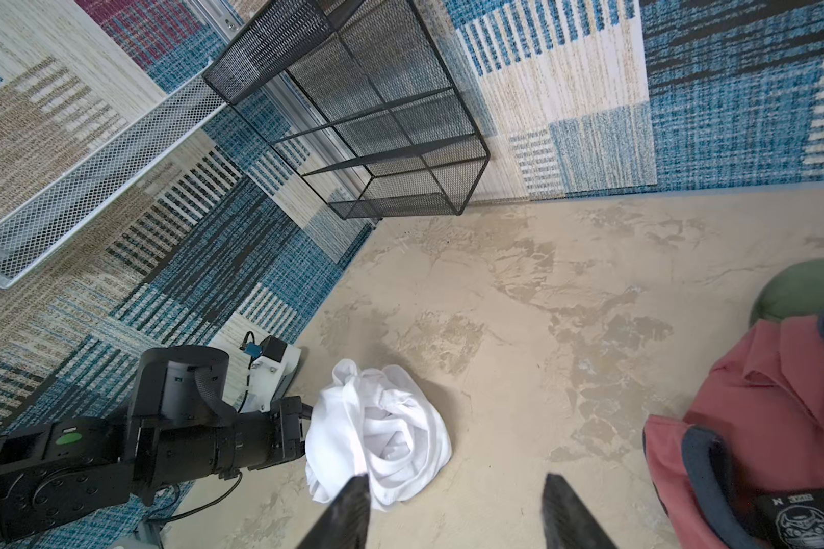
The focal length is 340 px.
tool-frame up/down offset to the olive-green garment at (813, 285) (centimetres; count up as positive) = -3
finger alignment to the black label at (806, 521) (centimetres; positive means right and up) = 19, -9
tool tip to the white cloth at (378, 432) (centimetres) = 33
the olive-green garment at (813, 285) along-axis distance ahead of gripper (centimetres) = 20
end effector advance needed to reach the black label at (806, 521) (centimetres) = 5
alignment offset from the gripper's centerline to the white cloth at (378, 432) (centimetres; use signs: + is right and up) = -9, -22
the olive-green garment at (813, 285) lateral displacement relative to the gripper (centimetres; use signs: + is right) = 30
